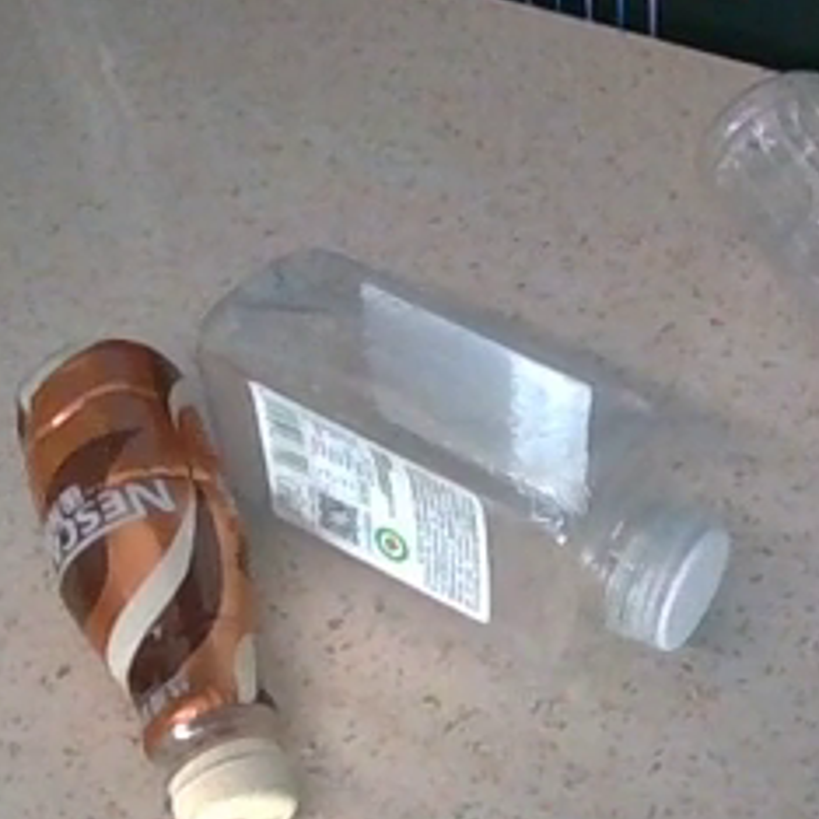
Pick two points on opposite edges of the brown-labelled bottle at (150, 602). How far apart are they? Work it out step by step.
Real span ≈ 5.0 cm
Edges: (77, 627), (247, 570)
Span in the image = sqrt((247 - 77)^2 + (627 - 570)^2) = 179 px
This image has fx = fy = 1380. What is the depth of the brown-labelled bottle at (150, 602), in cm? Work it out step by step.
Depth = focal length * real span / span in the image = 1380 * 5.0 / 179 = 38.5 cm
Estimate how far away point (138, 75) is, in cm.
66.9
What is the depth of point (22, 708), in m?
0.416
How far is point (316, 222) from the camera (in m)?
0.577
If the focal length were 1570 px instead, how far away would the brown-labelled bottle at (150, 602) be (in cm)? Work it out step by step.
Depth = focal length * real span / span in the image = 1570 * 5.0 / 179 = 43.9 cm
